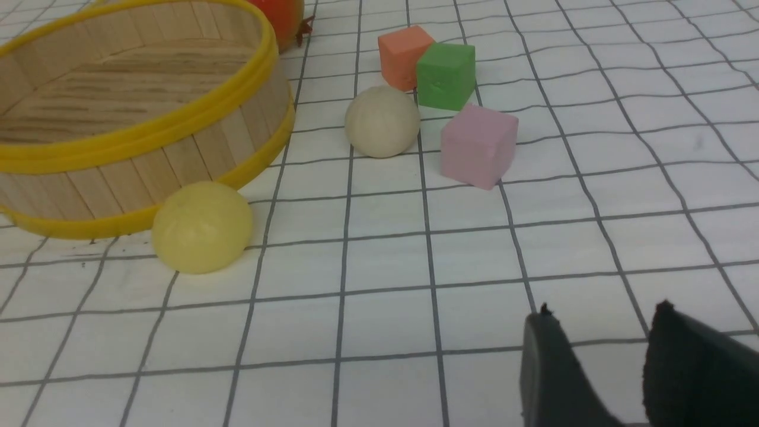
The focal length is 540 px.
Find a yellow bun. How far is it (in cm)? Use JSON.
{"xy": [201, 227], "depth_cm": 28.9}
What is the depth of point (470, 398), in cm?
23.4
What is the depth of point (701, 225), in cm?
29.2
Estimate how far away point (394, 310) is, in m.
0.273
